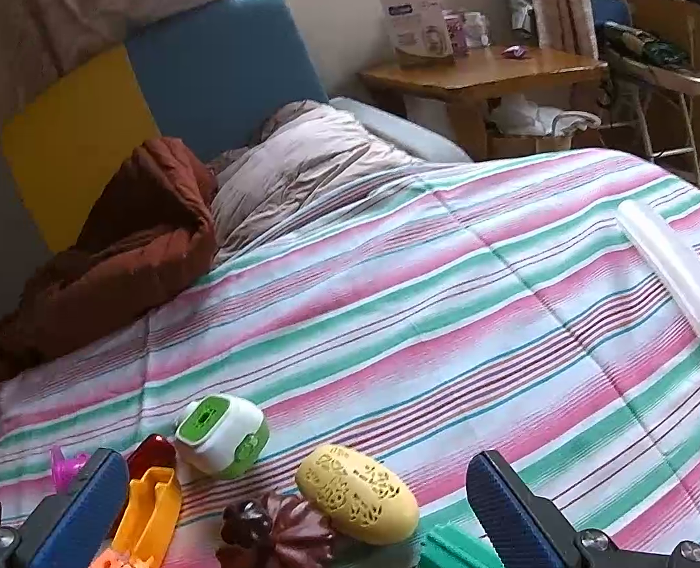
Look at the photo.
From where the picture was taken, pixel (390,200) is about 45.0 centimetres away.
From the look of it, pixel (262,43) is 79.5 centimetres from the camera.
The range from the camera to pixel (270,506) is 18.3 centimetres.
